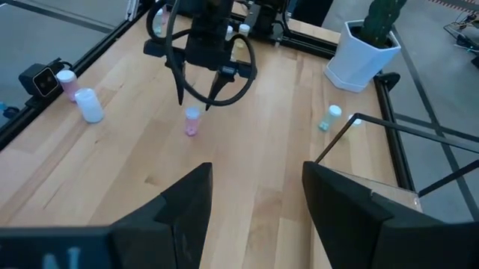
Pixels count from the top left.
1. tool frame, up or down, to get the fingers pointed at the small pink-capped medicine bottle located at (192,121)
Down.
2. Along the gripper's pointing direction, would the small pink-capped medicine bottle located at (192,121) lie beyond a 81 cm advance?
Nope.
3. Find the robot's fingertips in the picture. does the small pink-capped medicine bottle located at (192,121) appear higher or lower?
Higher.
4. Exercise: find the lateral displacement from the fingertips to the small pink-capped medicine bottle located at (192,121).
Left by 94 mm.
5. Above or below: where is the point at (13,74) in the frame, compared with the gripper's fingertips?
Above.
